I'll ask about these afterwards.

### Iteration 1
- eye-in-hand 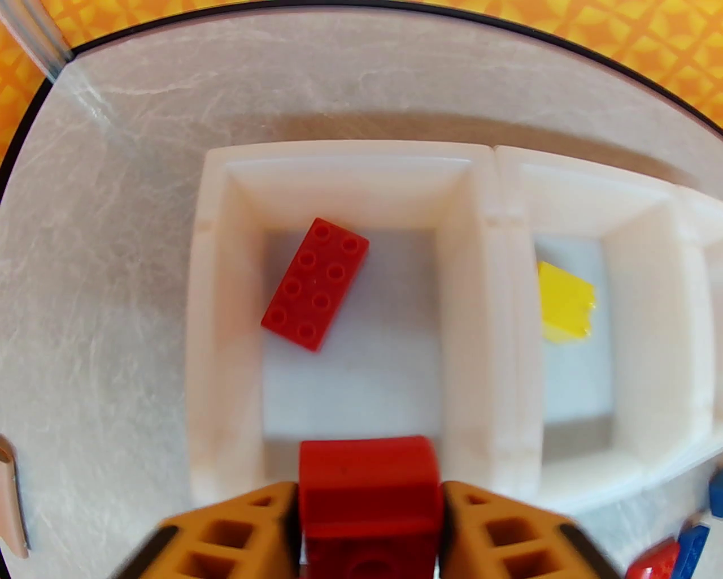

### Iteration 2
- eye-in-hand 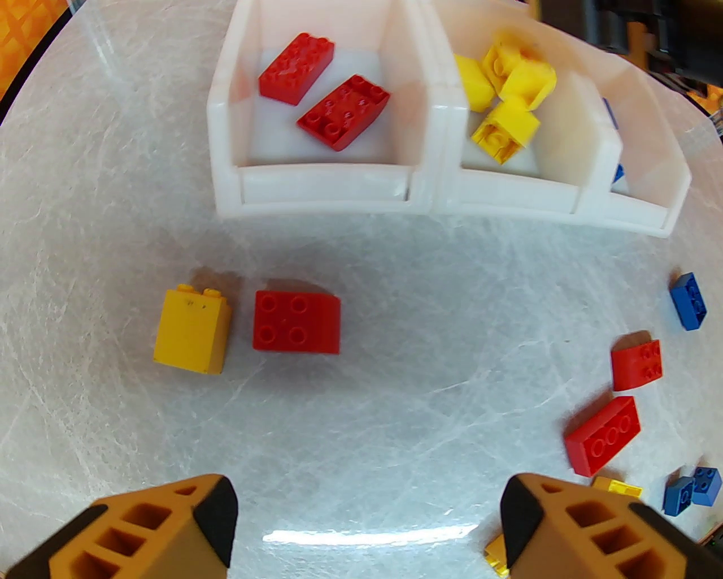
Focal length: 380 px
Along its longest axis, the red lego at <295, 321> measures 48 mm.
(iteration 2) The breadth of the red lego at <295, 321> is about 31 mm.
